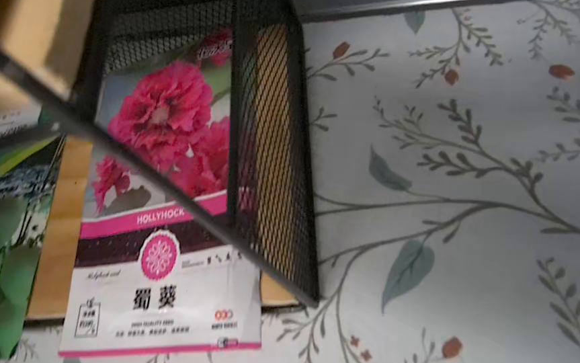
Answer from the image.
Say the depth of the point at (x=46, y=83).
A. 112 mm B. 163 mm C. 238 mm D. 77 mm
D. 77 mm
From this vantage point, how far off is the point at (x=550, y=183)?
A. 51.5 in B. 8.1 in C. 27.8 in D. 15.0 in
B. 8.1 in
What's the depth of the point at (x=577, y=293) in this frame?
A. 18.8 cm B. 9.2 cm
A. 18.8 cm
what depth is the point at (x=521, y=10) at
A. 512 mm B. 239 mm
B. 239 mm
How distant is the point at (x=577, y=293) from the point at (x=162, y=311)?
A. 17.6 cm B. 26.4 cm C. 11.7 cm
A. 17.6 cm
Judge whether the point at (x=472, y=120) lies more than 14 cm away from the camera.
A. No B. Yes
B. Yes
